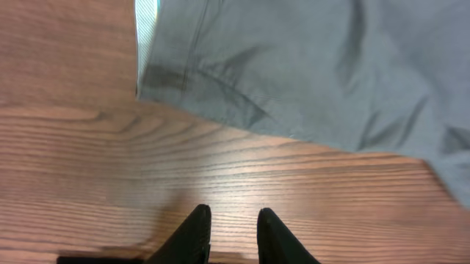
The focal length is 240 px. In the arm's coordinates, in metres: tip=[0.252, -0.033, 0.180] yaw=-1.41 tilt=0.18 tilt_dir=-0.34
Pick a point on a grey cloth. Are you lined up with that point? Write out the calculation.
Grey cloth: pixel (338, 73)
Going straight down, the gripper lands at: (221, 115)
Error right in the image ~ 0.130 m
Error up in the image ~ 0.047 m
Image right, in the arm's axes = (cos(yaw), sin(yaw)) = (cos(-1.41), sin(-1.41)) = (0.160, -0.987)
Image up, in the arm's axes = (-sin(yaw), cos(yaw)) = (0.987, 0.160)
Move = error right * image right + error up * image up = 0.130 * (0.160, -0.987) + 0.047 * (0.987, 0.160) = (0.067, -0.121) m
Goal = tip + move = (0.252, -0.033) + (0.067, -0.121) = (0.319, -0.154) m
Distance to move = sqrt(0.067**2 + (-0.121)**2) = 0.138 m
Lined up (within 0.02 m)? 0.138 >= 0.02, so no
